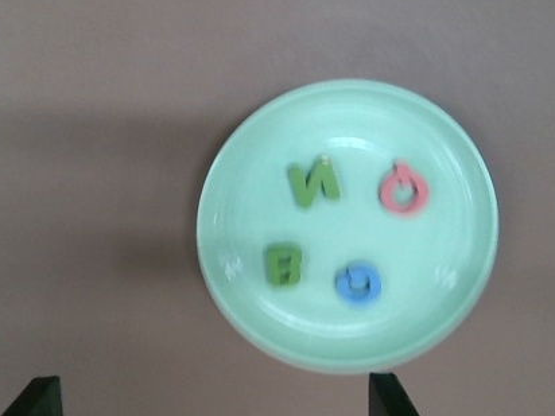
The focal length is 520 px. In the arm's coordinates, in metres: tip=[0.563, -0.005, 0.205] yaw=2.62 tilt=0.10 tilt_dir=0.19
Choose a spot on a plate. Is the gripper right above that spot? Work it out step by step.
Plate: at (346, 225)
Where the gripper would land: (252, 226)
Offset right in the image ≈ 0.065 m
Offset up in the image ≈ 0.001 m
Image right, in the arm's axes = (cos(yaw), sin(yaw)) = (cos(2.62), sin(2.62)) = (-0.867, 0.498)
Image up, in the arm's axes = (-sin(yaw), cos(yaw)) = (-0.498, -0.867)
Move = offset right × image right + offset up × image up = 0.065 × (-0.867, 0.498) + 0.001 × (-0.498, -0.867) = (-0.057, 0.032) m
Goal = tip + move = (0.563, -0.005) + (-0.057, 0.032) = (0.506, 0.027) m
Length of the move = √((-0.057)² + 0.032²) = 0.065 m
Lined up (within 0.02 m)? 0.065 ≥ 0.02, so no
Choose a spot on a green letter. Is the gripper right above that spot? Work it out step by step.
Green letter: at (305, 185)
Where the gripper would land: (252, 226)
Offset right in the image ≈ 0.036 m
Offset up in the image ≈ 0.030 m
Image right, in the arm's axes = (cos(yaw), sin(yaw)) = (cos(2.62), sin(2.62)) = (-0.867, 0.498)
Image up, in the arm's axes = (-sin(yaw), cos(yaw)) = (-0.498, -0.867)
Move = offset right × image right + offset up × image up = 0.036 × (-0.867, 0.498) + 0.030 × (-0.498, -0.867) = (-0.046, -0.008) m
Goal = tip + move = (0.563, -0.005) + (-0.046, -0.008) = (0.517, -0.013) m
Length of the move = √((-0.046)² + (-0.008)²) = 0.047 m
Lined up (within 0.02 m)? 0.047 ≥ 0.02, so no
